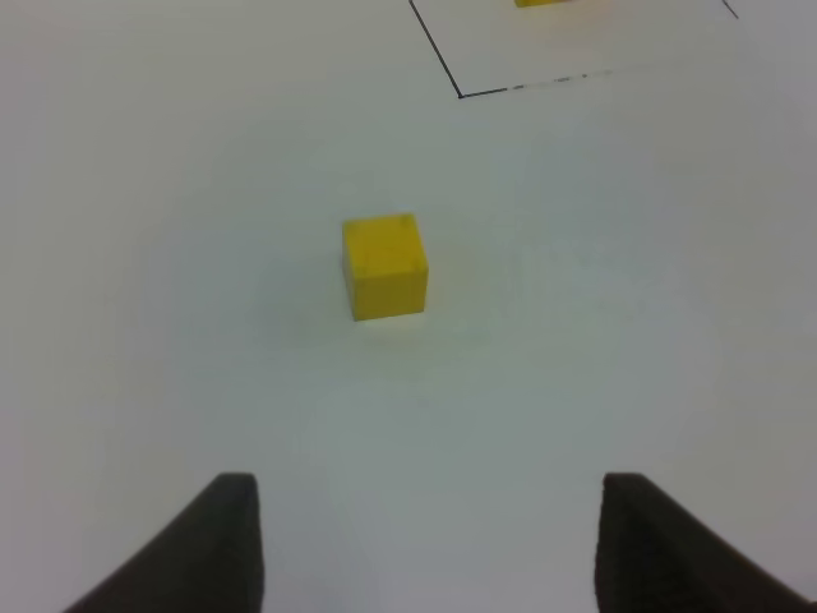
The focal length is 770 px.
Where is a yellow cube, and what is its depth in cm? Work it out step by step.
Location: (384, 267)
Edges: (379, 216), (392, 316)
Size in the image = sqrt((392 - 379)^2 + (316 - 216)^2) = 101 px
True size ≈ 5.5 cm
Distance from the camera = focal length * true size / size in the image = 770 * 5.5 / 101 = 41.9 cm
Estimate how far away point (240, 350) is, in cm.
41.7
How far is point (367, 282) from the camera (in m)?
0.40
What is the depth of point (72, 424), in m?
0.39
